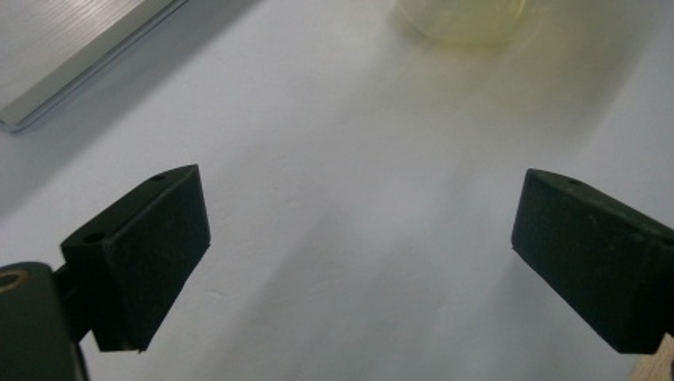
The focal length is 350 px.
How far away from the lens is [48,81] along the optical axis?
17.6 centimetres

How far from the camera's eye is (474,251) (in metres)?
0.125

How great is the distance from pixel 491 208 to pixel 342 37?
4.51 inches

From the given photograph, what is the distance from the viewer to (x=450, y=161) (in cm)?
14.2

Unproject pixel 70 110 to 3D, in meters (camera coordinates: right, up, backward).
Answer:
(-0.143, 0.043, -0.183)

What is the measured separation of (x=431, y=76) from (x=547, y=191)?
9.6 cm

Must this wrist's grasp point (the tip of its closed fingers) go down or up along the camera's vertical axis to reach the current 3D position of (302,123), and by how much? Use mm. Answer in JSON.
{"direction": "up", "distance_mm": 33}

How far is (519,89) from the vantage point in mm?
152

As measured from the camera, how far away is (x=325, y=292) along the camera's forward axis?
0.411 feet

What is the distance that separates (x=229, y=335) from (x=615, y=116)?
17.5 centimetres

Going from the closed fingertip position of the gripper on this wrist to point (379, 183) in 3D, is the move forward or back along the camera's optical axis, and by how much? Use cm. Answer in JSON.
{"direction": "forward", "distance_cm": 3.0}

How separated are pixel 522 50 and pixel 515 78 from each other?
1.8 centimetres

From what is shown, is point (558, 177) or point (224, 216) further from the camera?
point (224, 216)

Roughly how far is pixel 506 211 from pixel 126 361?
5.90 inches

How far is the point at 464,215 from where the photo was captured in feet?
0.430

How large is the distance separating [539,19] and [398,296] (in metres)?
0.152

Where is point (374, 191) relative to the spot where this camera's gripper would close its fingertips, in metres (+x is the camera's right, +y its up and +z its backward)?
(0.005, 0.002, -0.028)

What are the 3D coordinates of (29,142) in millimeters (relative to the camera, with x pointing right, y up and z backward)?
(-159, 25, -177)

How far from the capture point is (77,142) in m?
0.173

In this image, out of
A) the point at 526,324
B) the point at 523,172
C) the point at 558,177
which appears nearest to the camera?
the point at 558,177

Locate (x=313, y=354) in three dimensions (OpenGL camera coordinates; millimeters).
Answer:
(-8, -56, -117)

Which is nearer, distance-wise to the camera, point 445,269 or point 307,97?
point 445,269

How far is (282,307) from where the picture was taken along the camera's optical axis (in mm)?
125

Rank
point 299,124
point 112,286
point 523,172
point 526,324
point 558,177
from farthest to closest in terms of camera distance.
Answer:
point 299,124 > point 523,172 > point 526,324 > point 558,177 > point 112,286

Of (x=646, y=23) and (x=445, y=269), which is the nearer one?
(x=445, y=269)

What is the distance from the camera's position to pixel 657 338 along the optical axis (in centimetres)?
6.4

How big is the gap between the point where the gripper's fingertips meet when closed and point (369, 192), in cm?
2.9
